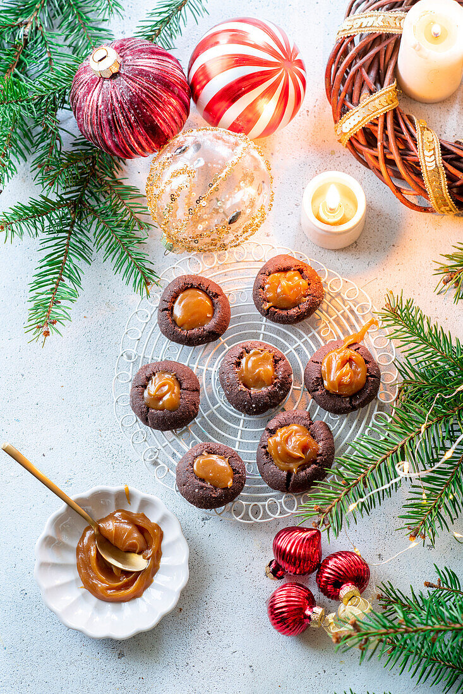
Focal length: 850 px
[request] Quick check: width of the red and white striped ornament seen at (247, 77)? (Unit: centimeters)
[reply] Looks like 8.0 centimeters.
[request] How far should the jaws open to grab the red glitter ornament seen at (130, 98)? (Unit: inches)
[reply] About 3.0 inches across.
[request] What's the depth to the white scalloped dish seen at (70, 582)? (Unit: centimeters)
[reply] 60.3 centimeters, roughly.
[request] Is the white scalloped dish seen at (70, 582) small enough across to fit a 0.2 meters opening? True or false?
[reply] true
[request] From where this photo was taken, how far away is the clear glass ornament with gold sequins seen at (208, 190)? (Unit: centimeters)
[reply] 53.6 centimeters or so.
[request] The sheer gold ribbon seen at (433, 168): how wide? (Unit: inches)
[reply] The sheer gold ribbon seen at (433, 168): about 0.6 inches.
